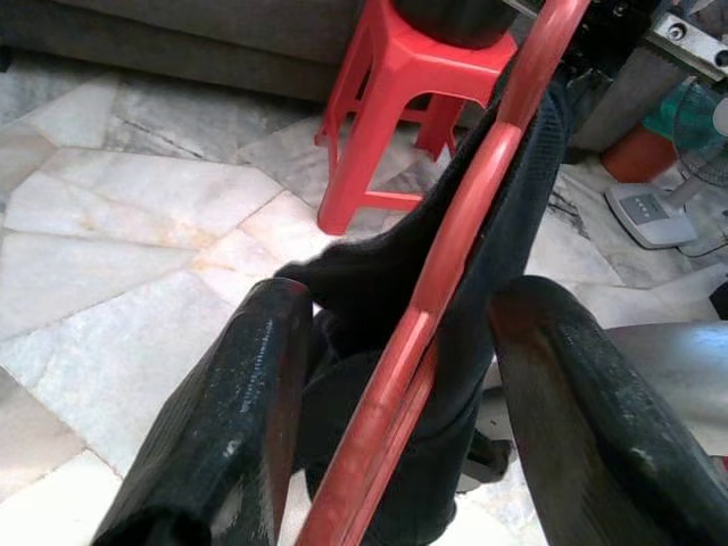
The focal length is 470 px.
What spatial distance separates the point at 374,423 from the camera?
0.328 ft

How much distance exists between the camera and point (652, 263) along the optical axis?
1362 mm

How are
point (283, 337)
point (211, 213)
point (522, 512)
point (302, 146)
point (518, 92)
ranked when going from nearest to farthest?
1. point (283, 337)
2. point (518, 92)
3. point (522, 512)
4. point (211, 213)
5. point (302, 146)

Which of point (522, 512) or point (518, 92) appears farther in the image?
point (522, 512)

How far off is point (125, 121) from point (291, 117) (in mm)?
387

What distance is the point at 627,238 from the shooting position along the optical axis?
4.563ft

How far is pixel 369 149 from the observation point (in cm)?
89.3

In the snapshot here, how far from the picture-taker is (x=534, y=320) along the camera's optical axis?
0.260 feet

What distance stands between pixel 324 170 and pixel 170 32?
0.428 metres

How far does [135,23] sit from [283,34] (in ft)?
0.949

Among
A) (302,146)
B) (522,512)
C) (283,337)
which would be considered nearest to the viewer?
(283,337)

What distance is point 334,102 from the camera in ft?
3.519

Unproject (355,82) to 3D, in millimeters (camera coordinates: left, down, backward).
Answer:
(33, -432, -1020)

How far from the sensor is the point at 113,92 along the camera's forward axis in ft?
3.481

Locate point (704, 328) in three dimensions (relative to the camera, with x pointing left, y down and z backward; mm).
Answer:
(-234, 36, -321)

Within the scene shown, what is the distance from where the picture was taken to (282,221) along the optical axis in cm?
99.9

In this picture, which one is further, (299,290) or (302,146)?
(302,146)

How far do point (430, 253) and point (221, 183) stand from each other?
3.228 ft

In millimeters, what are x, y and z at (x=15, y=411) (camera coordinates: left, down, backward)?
(531, 201, -683)

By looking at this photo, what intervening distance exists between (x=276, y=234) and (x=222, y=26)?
17.17 inches

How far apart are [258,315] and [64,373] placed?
81.7cm

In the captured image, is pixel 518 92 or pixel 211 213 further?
pixel 211 213

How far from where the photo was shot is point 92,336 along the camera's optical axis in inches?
30.23
